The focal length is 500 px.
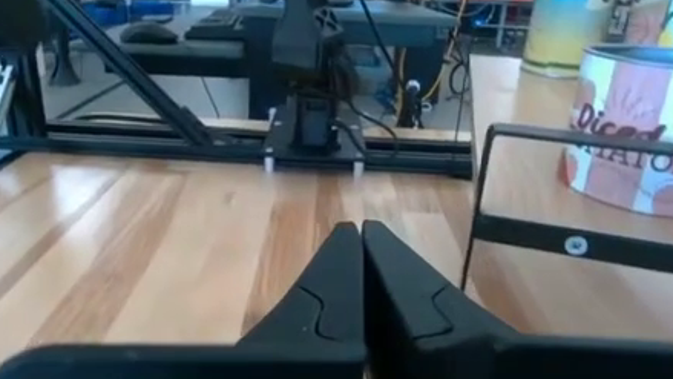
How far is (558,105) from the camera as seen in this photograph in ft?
1.20

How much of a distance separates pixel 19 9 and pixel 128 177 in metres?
0.38

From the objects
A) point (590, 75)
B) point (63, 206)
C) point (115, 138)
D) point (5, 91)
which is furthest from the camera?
point (115, 138)

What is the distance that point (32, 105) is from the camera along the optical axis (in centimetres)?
57.7

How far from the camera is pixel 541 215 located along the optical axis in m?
0.20

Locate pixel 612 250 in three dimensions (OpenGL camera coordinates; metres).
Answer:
(0.099, -0.022, -0.186)

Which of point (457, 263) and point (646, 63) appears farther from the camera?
point (457, 263)

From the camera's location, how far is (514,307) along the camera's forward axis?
15.22 inches

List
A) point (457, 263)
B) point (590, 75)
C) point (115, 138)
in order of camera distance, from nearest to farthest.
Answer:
point (590, 75)
point (457, 263)
point (115, 138)

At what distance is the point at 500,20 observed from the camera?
425.2cm

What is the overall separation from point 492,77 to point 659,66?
270mm

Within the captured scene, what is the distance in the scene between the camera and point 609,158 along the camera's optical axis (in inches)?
8.05

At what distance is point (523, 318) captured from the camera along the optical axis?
0.38 metres

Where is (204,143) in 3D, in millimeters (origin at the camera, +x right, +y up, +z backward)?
(-165, 58, -603)

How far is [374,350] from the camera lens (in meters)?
0.08

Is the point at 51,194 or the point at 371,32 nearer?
the point at 51,194

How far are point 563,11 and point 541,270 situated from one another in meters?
0.23

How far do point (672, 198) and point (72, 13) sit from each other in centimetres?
58.4

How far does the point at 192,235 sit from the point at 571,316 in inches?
12.47

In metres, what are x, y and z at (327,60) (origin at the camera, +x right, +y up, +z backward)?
(-0.011, 0.146, -0.550)

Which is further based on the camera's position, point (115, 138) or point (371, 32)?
point (371, 32)

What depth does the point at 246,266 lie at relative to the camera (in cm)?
41.0

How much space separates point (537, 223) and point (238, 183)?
0.41 m
